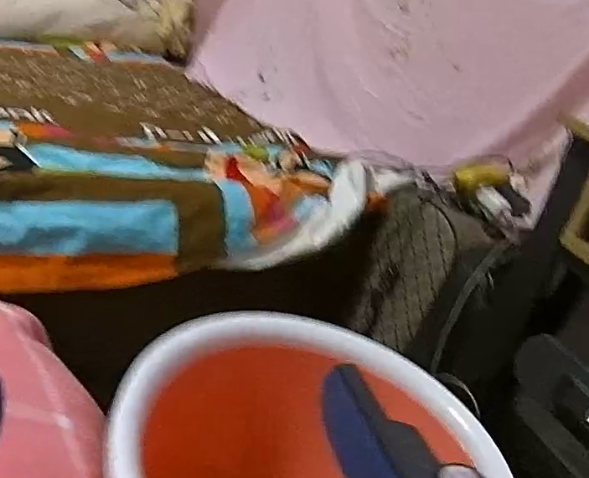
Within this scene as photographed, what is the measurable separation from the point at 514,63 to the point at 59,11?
1.504 m

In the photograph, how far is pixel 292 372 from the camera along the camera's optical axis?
0.390 meters

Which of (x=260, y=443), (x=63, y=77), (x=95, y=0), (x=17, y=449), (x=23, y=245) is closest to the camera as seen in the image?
(x=17, y=449)

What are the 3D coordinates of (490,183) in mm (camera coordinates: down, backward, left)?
(-95, -867, -353)

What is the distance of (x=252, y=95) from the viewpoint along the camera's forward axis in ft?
5.077

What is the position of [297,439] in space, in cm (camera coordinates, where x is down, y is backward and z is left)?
(16.4, -40.7, -0.9)

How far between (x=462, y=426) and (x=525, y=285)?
0.359 metres

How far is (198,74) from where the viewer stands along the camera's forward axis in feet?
5.671

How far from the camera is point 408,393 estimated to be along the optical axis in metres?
0.389

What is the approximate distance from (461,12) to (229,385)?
1.072 meters

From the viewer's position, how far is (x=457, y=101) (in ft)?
3.657

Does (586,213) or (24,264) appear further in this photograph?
(586,213)

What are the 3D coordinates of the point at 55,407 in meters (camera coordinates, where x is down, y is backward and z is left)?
(0.090, -0.239, 0.122)

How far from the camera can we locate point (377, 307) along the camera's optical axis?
0.835 m

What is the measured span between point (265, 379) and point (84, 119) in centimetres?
77.2

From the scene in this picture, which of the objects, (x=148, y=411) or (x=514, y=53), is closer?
(x=148, y=411)

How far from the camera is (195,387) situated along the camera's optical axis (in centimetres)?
33.1

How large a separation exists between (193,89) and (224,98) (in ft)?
0.329

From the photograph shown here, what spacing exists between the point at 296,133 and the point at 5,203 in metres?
0.891

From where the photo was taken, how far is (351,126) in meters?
1.340

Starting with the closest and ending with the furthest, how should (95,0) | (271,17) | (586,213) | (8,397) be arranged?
(8,397)
(586,213)
(271,17)
(95,0)

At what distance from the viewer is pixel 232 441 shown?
1.287ft

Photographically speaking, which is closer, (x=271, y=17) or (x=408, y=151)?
(x=408, y=151)
